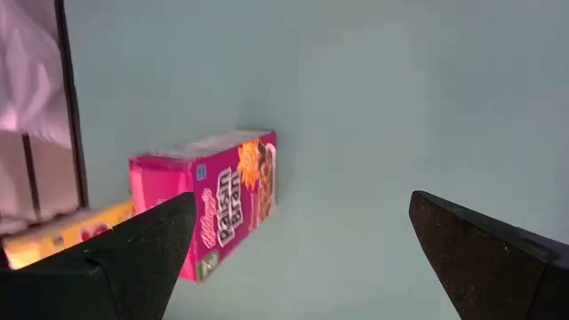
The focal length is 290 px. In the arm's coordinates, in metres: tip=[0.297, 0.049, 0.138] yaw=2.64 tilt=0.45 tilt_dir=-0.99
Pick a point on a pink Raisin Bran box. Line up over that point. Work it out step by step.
Pink Raisin Bran box: pixel (220, 168)
Where the gripper would land: (362, 160)
Error right in the picture ≈ -0.068 m
Error up in the picture ≈ 0.005 m (measured in the arm's xy plane; from this camera angle, the point appears below the landing spot)
Picture right, in the arm's axes = (cos(yaw), sin(yaw)) = (cos(2.64), sin(2.64)) = (-0.877, 0.481)
Picture up, in the arm's axes = (-sin(yaw), cos(yaw)) = (-0.481, -0.877)
Move = error right · picture right + error up · picture up = -0.068 · (-0.877, 0.481) + 0.005 · (-0.481, -0.877) = (0.057, -0.037) m
Goal = tip + move = (0.297, 0.049) + (0.057, -0.037) = (0.354, 0.012) m
Distance to move = √(0.057² + (-0.037)²) = 0.068 m
Lined up before moving (within 0.02 m)? 0.068 ≥ 0.02, so no
